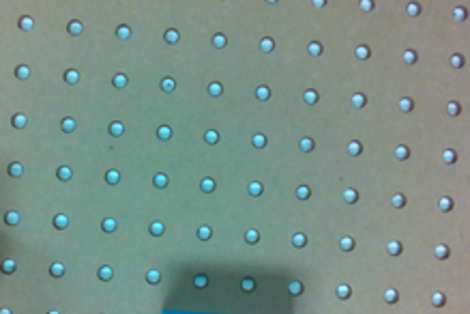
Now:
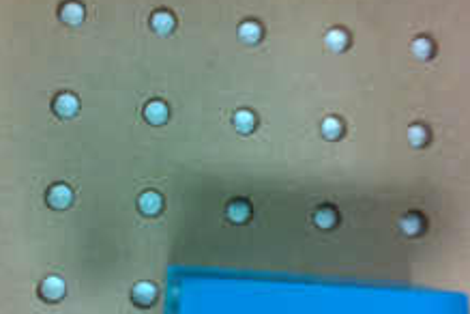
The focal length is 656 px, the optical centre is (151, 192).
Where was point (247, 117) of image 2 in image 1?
[206, 230]
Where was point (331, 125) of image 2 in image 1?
[252, 234]
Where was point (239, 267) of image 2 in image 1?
[200, 311]
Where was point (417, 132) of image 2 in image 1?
[299, 237]
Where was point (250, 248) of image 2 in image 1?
[206, 301]
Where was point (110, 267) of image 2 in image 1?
[132, 310]
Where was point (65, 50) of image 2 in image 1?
[109, 197]
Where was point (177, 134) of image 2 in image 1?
[167, 240]
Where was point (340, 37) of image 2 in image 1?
[256, 187]
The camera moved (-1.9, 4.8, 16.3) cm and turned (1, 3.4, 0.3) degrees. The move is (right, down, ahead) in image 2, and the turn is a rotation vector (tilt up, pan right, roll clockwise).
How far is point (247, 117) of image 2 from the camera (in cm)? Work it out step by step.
Match in image 1: (206, 230)
Lens distortion: small
With the camera's turn undone = (206, 230) rotated by (-1, -3.4, -0.3) degrees = (167, 241)
Disparity in y = 241 - 117 = 124 px
Pixels from centre = 241 - 192 = 49 px
Depth = (focal length · move down - pixels from centre · move ahead) / disparity = (656 · 4.8 - 49 · 16.3) / 124 = (3148.8 - 798.7) / 124 = 2350.1 / 124 = 19.0 cm
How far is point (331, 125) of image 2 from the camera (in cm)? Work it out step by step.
Match in image 1: (252, 234)
Lens distortion: small
With the camera's turn undone = (252, 234) rotated by (-1, -3.4, -0.3) degrees = (213, 245)
Disparity in y = 245 - 125 = 120 px
Pixels from centre = 245 - 192 = 53 px
Depth = (focal length · move down - pixels from centre · move ahead) / disparity = (656 · 4.8 - 53 · 16.3) / 120 = (3148.8 - 863.9) / 120 = 2284.9 / 120 = 19.0 cm
